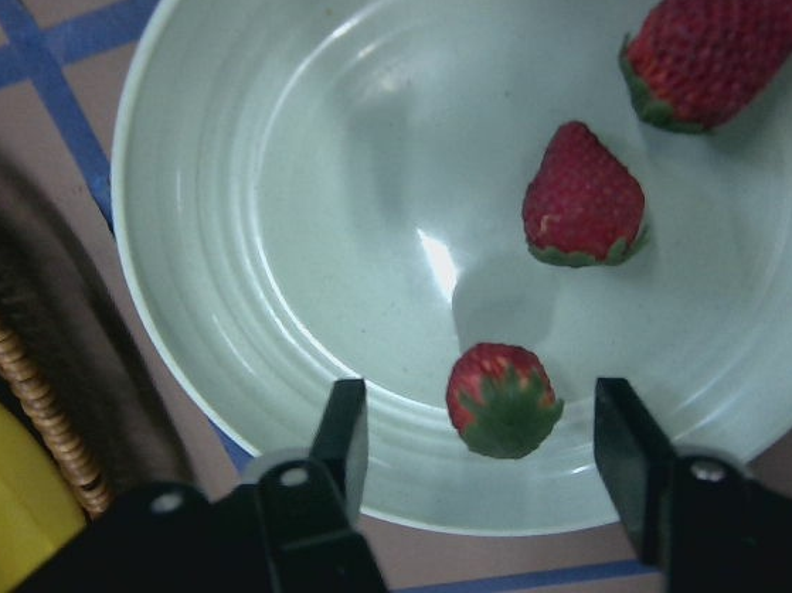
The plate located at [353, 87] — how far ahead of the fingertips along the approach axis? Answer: About 2.5 cm, forward only.
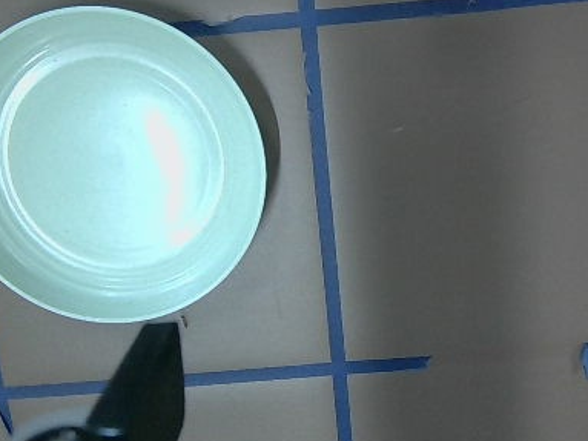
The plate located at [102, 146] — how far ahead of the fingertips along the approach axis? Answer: About 29.0 cm, forward only.
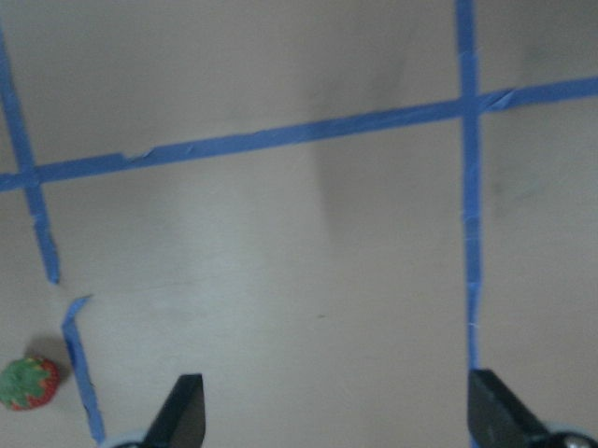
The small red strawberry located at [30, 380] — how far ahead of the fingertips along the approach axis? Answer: About 7.5 cm, forward only.
